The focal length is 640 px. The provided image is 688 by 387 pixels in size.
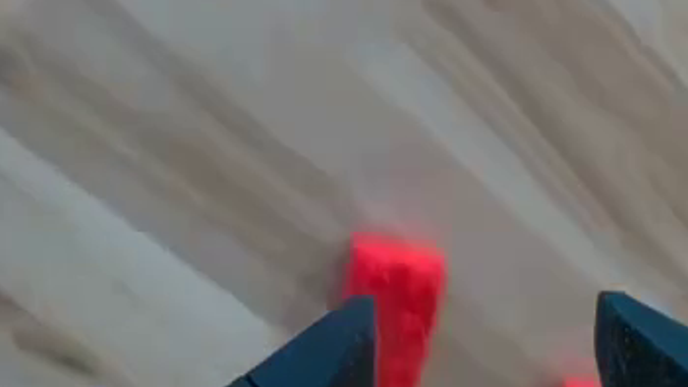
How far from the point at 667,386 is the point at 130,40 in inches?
7.40

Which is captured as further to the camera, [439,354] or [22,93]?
[439,354]

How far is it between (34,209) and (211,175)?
0.057 meters

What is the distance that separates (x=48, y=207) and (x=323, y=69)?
0.328 ft

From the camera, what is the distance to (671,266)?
238 mm

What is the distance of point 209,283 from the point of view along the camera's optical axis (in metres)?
0.229

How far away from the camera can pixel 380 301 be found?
0.692 feet

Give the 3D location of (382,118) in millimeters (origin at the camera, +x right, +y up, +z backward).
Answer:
(14, 26, -220)

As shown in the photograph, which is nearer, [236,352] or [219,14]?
[219,14]

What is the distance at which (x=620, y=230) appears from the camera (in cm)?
23.4

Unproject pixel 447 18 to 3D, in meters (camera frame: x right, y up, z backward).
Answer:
(0.035, 0.059, -0.215)

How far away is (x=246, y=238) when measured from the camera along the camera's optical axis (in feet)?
0.743

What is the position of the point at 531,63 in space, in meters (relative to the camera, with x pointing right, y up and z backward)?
(0.066, 0.046, -0.219)

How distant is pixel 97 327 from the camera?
23.0 centimetres

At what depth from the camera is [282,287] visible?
0.758ft

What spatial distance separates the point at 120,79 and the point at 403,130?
0.092 meters

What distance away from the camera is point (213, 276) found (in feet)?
0.750

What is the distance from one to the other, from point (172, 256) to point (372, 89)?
89 millimetres

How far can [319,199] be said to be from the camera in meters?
0.225

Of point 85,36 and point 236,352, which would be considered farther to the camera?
point 236,352

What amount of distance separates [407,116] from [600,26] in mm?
76
